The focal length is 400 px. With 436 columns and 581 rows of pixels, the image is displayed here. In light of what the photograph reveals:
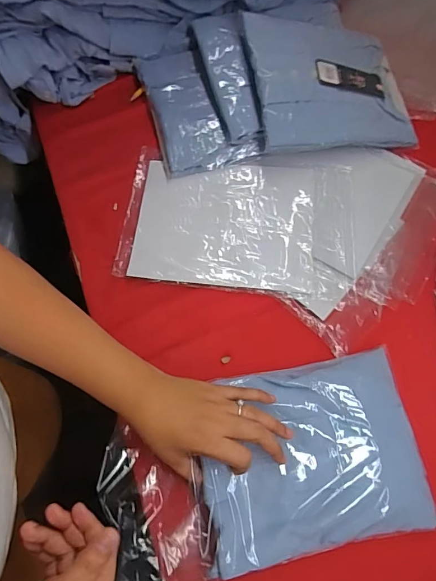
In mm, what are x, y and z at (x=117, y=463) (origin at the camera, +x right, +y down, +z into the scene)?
(-112, 194, 434)

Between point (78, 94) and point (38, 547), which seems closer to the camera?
point (38, 547)

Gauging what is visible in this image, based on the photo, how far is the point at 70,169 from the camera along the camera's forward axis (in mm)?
620

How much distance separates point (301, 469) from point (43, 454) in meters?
0.397

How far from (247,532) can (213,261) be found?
337 millimetres

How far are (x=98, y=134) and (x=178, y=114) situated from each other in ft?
0.442

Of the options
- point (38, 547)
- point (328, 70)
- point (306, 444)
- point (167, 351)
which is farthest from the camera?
point (328, 70)

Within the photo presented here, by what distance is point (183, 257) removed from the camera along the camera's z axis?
1.833ft

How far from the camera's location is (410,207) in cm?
59.2

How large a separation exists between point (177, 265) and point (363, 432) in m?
0.317

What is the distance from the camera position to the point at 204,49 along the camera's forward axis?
62.3 centimetres

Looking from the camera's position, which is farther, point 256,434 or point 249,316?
point 249,316

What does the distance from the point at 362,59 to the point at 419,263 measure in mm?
345

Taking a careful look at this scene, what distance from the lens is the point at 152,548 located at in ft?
1.377

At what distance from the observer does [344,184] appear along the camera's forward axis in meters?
0.608

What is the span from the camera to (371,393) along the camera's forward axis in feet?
1.527

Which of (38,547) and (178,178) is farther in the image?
(178,178)

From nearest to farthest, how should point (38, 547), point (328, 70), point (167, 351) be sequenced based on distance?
point (38, 547) < point (167, 351) < point (328, 70)

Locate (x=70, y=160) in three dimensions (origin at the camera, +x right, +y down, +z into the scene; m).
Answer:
(-0.230, -0.203, 0.625)

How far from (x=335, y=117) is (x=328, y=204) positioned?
128mm

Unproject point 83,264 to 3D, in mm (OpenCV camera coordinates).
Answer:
(-189, -36, 559)

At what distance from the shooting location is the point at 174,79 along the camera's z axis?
648 millimetres

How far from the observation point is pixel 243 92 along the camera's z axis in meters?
0.605
